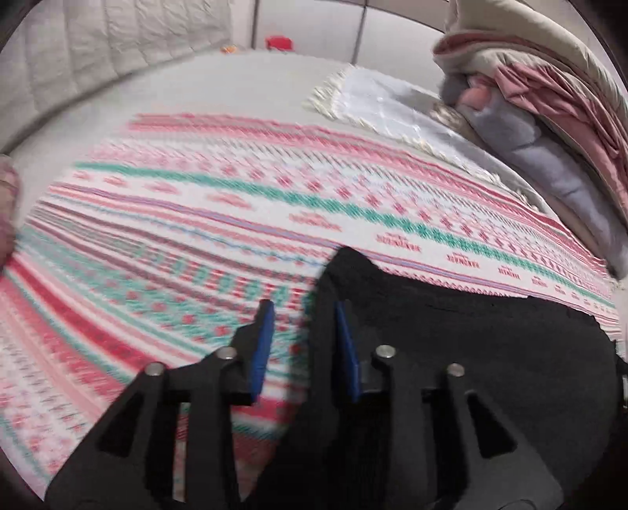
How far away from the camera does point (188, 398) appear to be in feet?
0.206

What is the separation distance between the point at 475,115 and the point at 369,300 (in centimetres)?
45.8

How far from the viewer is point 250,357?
0.080m

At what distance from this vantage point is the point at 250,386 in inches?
2.70

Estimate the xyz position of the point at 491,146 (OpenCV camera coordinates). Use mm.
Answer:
(393, -220, 352)

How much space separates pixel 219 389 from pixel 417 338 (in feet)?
0.413

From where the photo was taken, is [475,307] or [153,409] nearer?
[153,409]

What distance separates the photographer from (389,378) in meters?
0.069

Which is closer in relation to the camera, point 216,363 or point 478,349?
point 216,363

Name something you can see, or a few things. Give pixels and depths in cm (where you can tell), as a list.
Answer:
- padded headboard (118, 43)
- black garment (471, 353): 13.1 cm
- white fringed cloth (377, 102)

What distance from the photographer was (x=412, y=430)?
4.7cm

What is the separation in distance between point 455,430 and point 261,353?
0.077 m

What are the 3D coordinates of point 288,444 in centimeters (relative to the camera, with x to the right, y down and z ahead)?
(-0.7, 9.6, 9.2)

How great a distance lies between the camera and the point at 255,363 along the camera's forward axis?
80 mm

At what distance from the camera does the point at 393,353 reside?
80 millimetres

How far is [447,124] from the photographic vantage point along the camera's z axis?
38.0 cm

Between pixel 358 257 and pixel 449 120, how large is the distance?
1.416 ft

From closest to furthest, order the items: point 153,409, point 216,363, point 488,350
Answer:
point 153,409
point 216,363
point 488,350
